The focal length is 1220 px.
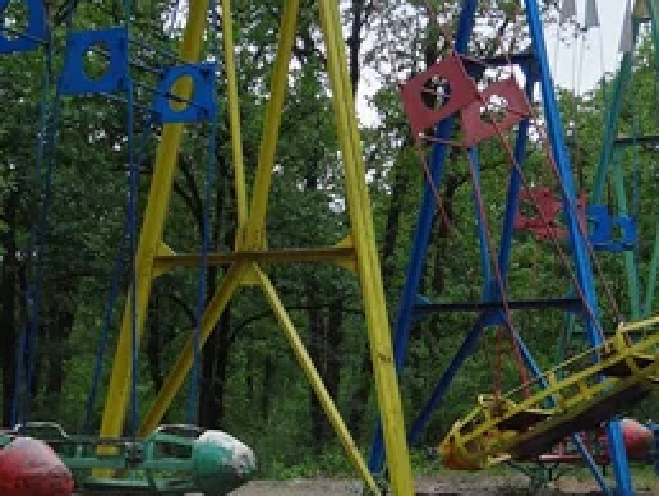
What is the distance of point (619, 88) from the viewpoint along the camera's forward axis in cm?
1601

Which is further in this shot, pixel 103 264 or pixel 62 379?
pixel 62 379

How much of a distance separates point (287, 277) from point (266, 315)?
9.47 feet

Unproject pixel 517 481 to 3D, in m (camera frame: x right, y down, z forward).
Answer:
(2.53, 3.16, 16.26)

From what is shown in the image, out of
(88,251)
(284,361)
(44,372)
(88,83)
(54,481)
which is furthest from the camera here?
(284,361)

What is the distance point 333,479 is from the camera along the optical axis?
1752 cm

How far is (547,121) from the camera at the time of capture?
11703 mm

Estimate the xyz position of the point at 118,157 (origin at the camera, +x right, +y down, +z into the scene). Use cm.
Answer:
(-387, -166, 2259)

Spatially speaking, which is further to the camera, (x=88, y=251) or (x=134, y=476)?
(x=88, y=251)

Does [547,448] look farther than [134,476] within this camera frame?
Yes

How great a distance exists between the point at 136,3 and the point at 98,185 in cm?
459

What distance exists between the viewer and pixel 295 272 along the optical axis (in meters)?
24.7

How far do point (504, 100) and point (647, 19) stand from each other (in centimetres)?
502

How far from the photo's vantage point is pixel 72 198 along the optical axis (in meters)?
21.7

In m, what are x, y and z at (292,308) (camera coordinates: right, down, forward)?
(-0.76, 1.24, 25.01)

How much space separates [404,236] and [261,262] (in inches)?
807

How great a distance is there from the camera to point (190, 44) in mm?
10369

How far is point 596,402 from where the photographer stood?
10023 millimetres

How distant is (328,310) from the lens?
25.9m

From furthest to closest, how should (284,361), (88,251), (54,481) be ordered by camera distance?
(284,361) → (88,251) → (54,481)

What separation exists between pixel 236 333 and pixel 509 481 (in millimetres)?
10849

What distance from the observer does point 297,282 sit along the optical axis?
24561 millimetres

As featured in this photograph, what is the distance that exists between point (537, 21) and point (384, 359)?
4.72m
